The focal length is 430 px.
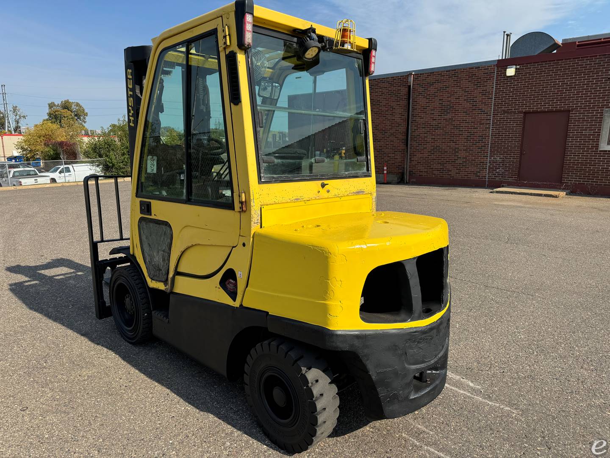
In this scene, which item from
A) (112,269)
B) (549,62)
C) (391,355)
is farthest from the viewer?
(549,62)

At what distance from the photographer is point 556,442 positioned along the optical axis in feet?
9.03

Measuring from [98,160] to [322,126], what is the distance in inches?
1152

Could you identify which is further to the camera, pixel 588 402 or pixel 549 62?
pixel 549 62

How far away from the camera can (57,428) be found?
290cm

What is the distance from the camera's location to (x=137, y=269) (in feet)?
13.2

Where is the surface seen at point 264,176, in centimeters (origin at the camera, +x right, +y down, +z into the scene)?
(-26, -34, 276)

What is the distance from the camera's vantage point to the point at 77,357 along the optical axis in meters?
3.91

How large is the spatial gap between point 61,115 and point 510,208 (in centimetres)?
8327

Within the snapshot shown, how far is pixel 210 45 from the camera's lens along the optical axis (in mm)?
2873

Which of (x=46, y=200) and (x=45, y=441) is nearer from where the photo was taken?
(x=45, y=441)

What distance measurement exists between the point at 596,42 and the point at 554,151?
3748 mm

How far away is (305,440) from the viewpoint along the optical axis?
2.54 m

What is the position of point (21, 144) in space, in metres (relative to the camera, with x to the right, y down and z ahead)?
(-31.67, -9.45, 48.19)

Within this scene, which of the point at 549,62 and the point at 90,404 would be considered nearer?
the point at 90,404

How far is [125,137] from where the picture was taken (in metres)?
30.5

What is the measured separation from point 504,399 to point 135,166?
352 centimetres

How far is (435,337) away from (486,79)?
54.8 ft

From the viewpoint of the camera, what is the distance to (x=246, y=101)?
270cm

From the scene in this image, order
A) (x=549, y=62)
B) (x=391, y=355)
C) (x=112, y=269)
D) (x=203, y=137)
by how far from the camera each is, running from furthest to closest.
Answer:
(x=549, y=62), (x=112, y=269), (x=203, y=137), (x=391, y=355)

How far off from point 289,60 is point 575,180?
15607 mm

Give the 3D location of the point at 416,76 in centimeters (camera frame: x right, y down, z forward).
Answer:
(480, -657, 1853)

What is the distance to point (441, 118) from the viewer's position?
18.1 metres
